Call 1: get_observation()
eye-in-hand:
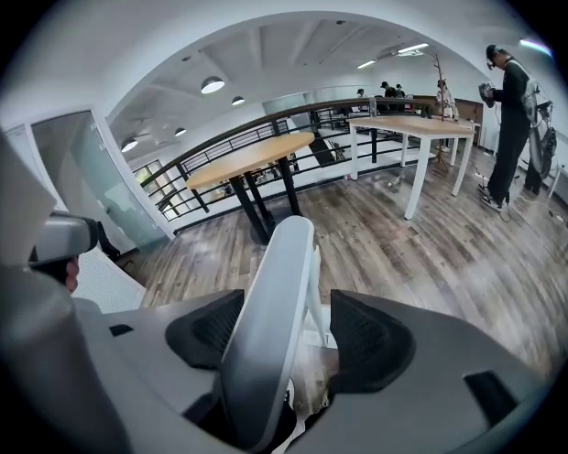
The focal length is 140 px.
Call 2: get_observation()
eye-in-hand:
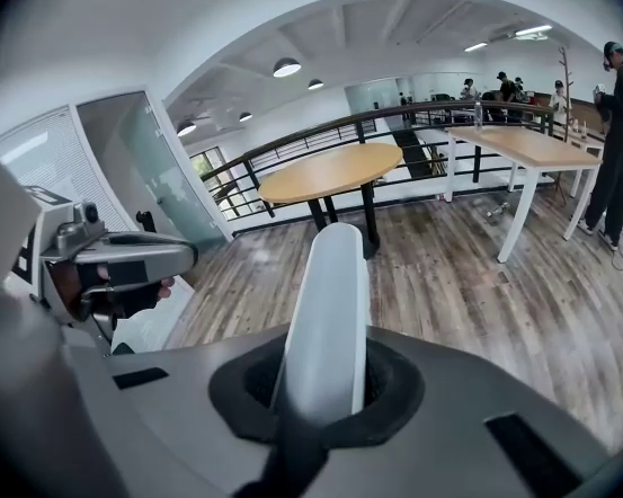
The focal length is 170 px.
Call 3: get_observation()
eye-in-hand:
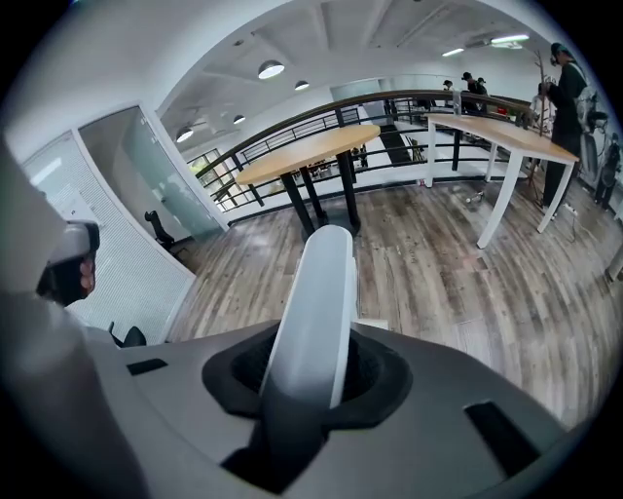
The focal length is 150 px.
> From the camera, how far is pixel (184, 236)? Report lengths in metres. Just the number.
2.623
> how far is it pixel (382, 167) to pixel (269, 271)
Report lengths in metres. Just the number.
1.680
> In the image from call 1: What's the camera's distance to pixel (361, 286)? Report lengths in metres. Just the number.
0.748
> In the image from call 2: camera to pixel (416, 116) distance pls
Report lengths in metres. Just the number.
4.851
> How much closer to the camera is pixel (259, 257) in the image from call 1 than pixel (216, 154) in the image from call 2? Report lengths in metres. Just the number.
5.121
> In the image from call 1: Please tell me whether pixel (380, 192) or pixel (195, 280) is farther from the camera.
pixel (380, 192)
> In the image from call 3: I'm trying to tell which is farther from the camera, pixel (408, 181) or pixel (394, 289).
pixel (408, 181)
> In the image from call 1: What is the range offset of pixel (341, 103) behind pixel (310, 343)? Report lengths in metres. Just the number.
0.652
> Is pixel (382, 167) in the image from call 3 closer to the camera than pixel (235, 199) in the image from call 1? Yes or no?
Yes
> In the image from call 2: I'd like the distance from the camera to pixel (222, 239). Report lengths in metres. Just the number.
2.380
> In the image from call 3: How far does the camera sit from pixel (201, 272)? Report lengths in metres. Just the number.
1.653
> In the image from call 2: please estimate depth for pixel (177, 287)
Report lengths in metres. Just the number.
1.597
